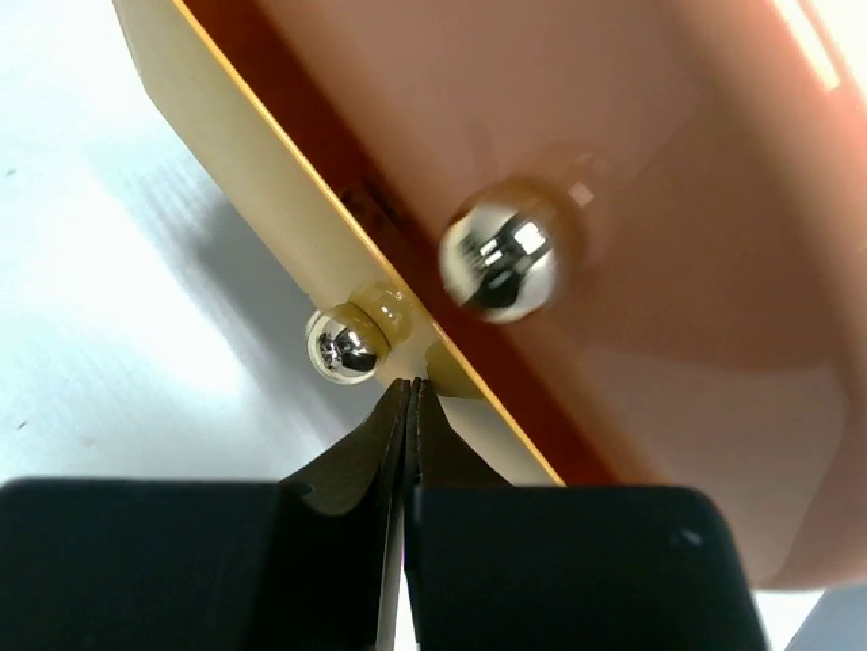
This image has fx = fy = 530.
> Report the point-to-point distance between the drawer at pixel column 694, row 358 and the small chrome knob at pixel column 347, row 346.
83 mm
> is the small chrome knob at pixel column 347, row 346 thinner than 40 mm across
yes
